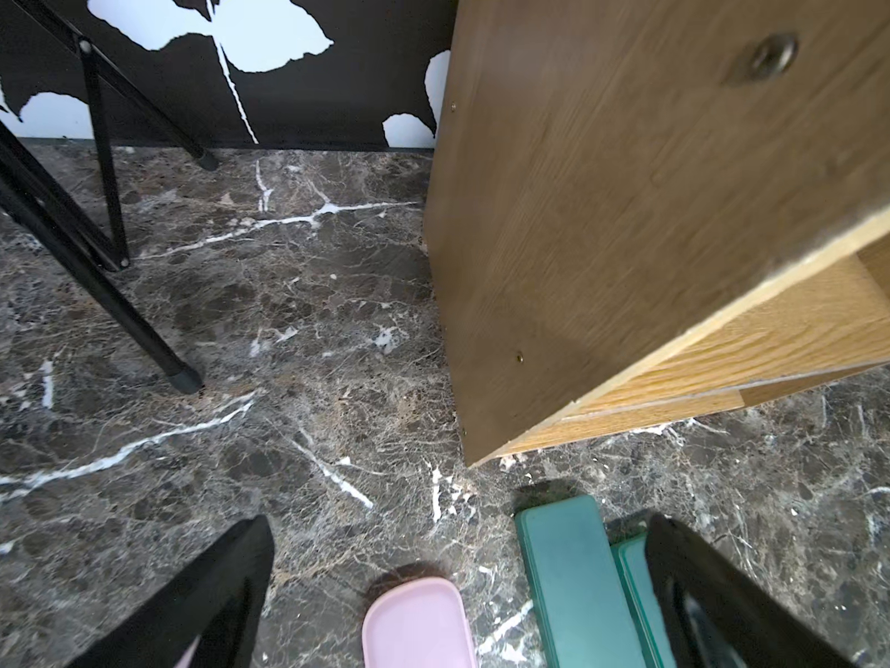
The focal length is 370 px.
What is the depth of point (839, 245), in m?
0.070
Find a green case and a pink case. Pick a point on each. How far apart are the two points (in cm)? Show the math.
Green case: pixel (577, 592), depth ≈ 28.8 cm
Pink case: pixel (417, 634), depth ≈ 26.4 cm
Difference across the image ≈ 12.0 cm
Depth difference = 28.8 - 26.4 = 2.4 cm
Total distance = sqrt(difference across the image^2 + depth difference^2) = sqrt(12.0^2 + 2.4^2) = 12.2 cm
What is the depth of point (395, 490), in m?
0.317
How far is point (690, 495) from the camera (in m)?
0.368
